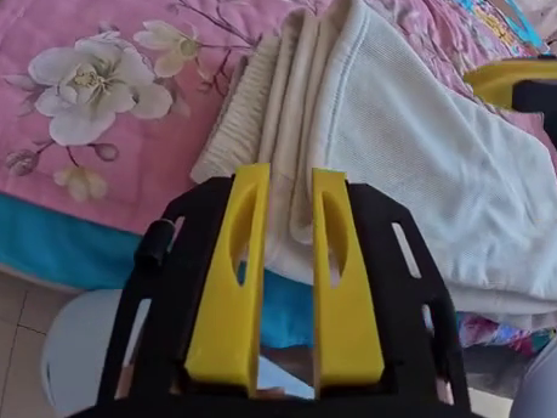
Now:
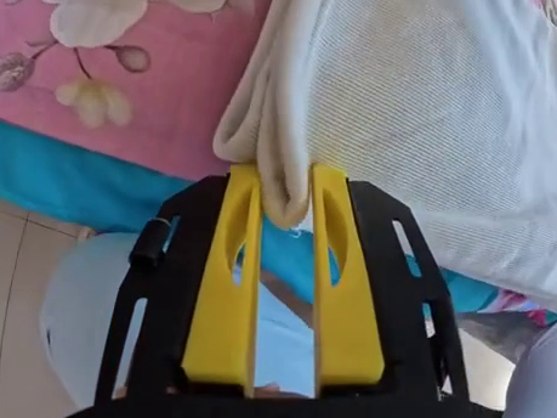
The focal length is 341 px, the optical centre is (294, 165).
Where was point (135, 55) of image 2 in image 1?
[108, 149]
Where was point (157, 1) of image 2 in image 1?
[121, 113]
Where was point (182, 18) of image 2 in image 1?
[139, 123]
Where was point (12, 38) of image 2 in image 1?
[22, 139]
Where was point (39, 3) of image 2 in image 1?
[41, 115]
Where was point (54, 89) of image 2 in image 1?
[52, 174]
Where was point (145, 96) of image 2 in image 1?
[116, 177]
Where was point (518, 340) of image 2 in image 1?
[512, 377]
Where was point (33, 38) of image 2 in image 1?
[37, 139]
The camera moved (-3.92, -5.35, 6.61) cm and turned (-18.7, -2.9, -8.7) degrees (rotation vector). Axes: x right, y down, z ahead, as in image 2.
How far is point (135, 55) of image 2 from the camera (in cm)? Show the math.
Same point in image 1: (108, 149)
Lens distortion: too large to triangulate
Depth by eye ≈ 17.4 cm
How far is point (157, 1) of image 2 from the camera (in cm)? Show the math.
Same point in image 1: (121, 113)
Lens distortion: too large to triangulate
Depth by eye ≈ 17.7 cm
